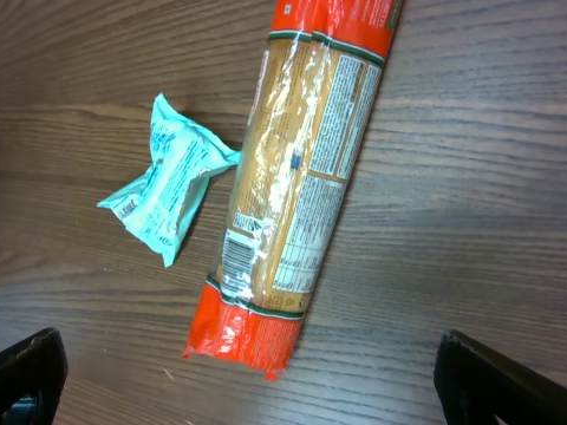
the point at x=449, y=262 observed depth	27 cm
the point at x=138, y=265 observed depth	35 cm
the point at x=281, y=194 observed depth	25 cm
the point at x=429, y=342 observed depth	27 cm
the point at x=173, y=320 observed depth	34 cm
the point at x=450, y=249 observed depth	26 cm
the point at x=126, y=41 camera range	34 cm
